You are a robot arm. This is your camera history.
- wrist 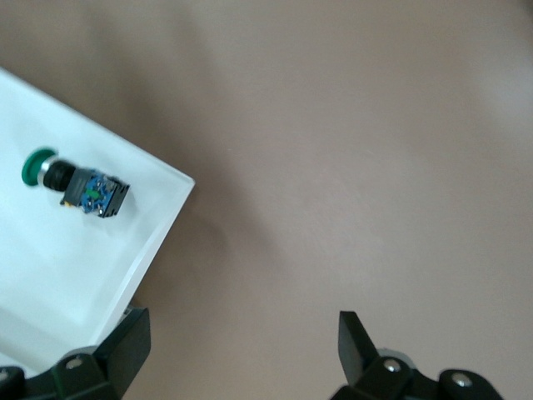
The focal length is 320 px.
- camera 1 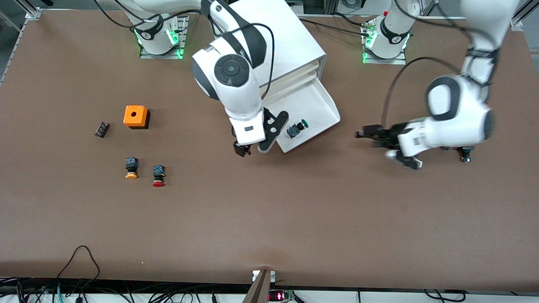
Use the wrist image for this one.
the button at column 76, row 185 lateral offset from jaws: Left: 0.163 m
